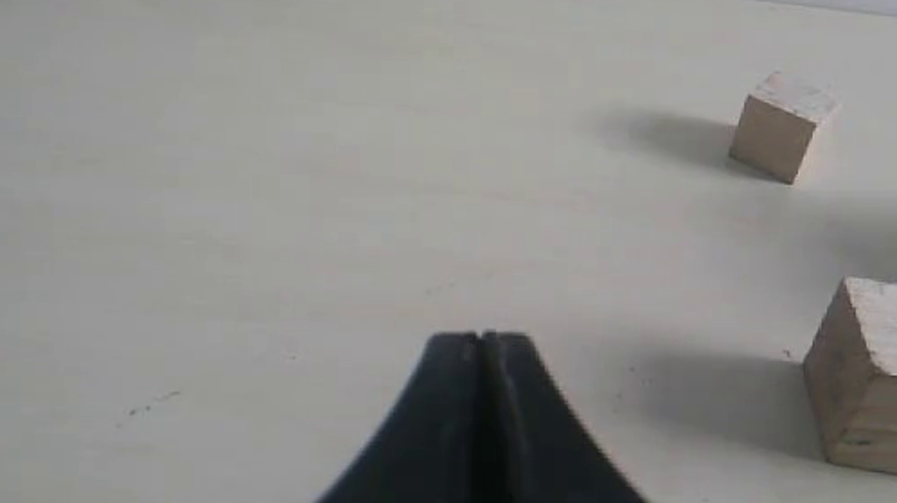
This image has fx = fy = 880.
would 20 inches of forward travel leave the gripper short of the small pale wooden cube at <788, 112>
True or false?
False.
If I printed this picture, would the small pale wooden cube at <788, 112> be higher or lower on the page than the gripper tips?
The small pale wooden cube at <788, 112> is higher in the picture.
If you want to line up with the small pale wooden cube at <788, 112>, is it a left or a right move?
The small pale wooden cube at <788, 112>? right.
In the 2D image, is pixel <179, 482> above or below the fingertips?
Pixel <179, 482> appears below the fingertips in the 2D image.
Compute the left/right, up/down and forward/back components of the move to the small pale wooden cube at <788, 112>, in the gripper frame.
The gripper should go 6.2 inches to the right, 2.5 inches down and 13.3 inches forward.
